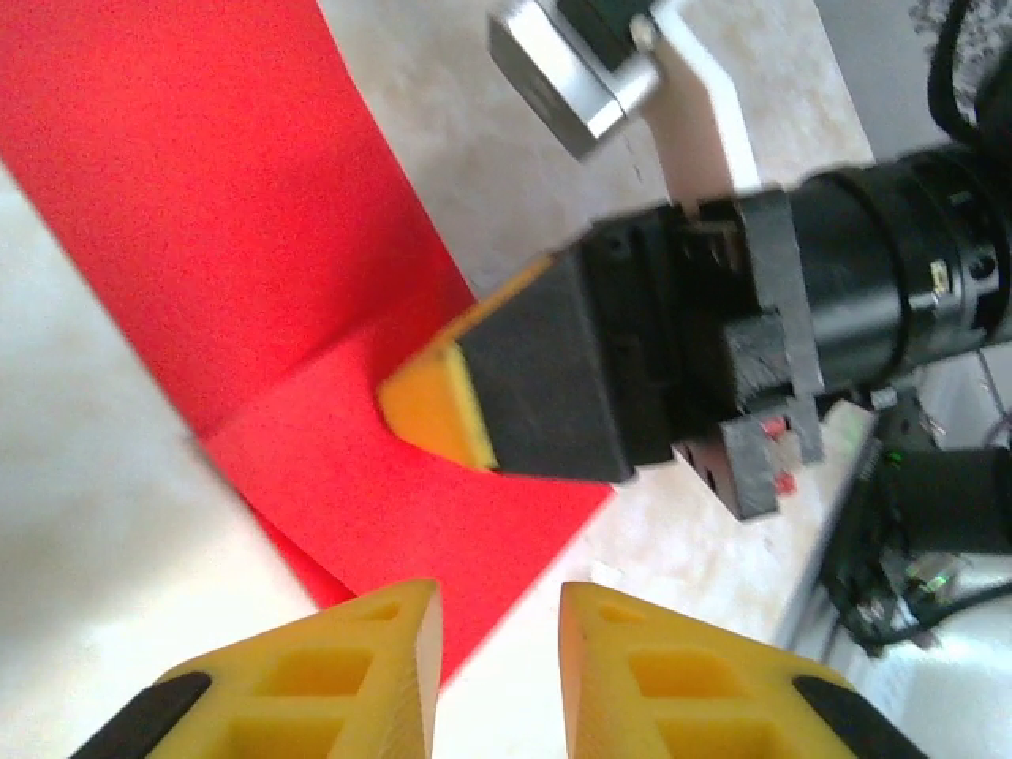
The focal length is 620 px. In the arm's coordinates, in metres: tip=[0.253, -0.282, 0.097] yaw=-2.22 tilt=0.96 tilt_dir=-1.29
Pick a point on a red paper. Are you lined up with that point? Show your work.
Red paper: at (195, 143)
Where the gripper would land if it went straight down: (284, 585)
Gap right in the image ≈ -0.036 m
Gap up in the image ≈ 0.110 m
Image right, in the arm's axes = (cos(yaw), sin(yaw)) = (cos(-2.22), sin(-2.22)) = (-0.605, -0.797)
Image up, in the arm's axes = (-sin(yaw), cos(yaw)) = (0.797, -0.605)
Move = gap right · image right + gap up · image up = -0.036 · (-0.605, -0.797) + 0.110 · (0.797, -0.605) = (0.109, -0.038) m
New position = tip + move = (0.253, -0.282) + (0.109, -0.038) = (0.362, -0.320) m
Length of the move = √(0.109² + (-0.038)²) = 0.115 m
Lined up (within 0.02 m)? 0.115 ≥ 0.02, so no
